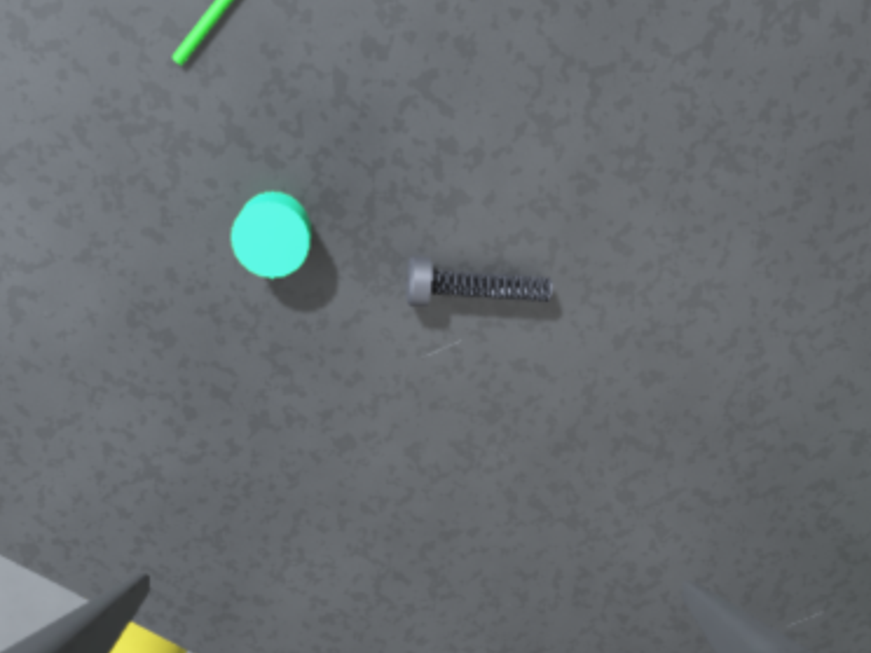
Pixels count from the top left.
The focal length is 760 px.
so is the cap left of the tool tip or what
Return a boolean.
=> true
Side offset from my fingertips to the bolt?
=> right 0.8 inches
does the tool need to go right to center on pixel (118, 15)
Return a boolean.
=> false
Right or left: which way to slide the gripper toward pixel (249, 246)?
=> left
